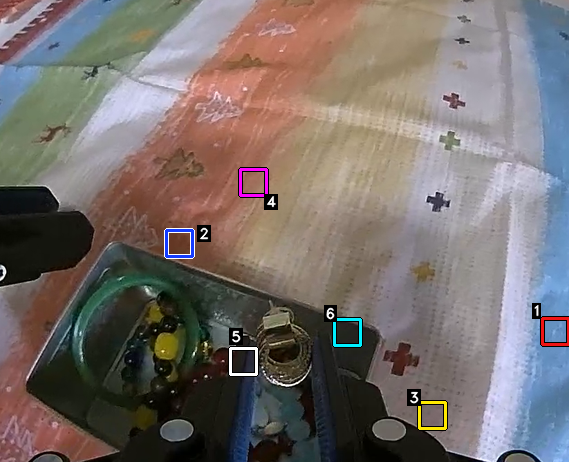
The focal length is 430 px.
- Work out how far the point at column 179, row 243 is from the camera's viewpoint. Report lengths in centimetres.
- 27.4 cm
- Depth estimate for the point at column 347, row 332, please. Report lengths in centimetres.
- 17.1 cm
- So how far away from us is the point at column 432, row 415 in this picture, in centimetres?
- 20.0 cm
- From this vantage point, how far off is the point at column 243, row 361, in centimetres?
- 10.7 cm
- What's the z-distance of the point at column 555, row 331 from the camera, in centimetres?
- 22.4 cm
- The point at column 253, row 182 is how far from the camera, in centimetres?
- 30.1 cm
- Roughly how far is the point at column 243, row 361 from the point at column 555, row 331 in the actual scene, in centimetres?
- 21.8 cm
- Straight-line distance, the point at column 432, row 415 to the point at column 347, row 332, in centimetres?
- 8.2 cm
